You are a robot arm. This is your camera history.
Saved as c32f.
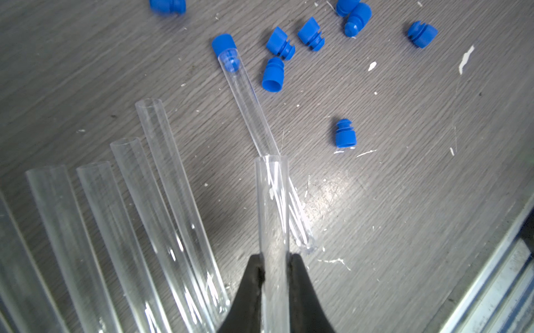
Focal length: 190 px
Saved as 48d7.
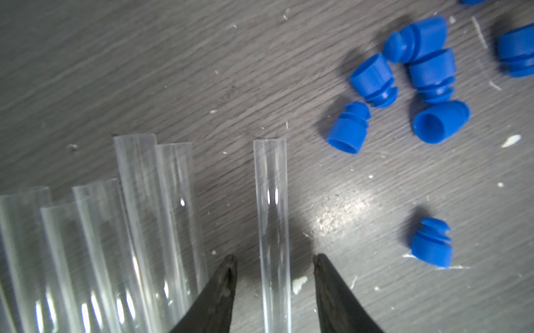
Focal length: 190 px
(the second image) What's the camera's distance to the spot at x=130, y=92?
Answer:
3.4 in
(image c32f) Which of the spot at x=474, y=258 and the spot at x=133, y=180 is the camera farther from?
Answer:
the spot at x=474, y=258
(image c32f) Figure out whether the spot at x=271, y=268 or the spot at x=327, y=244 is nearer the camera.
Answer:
the spot at x=271, y=268
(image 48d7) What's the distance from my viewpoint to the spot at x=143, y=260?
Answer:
3.8 in
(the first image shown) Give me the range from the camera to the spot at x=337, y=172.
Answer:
6.3 in
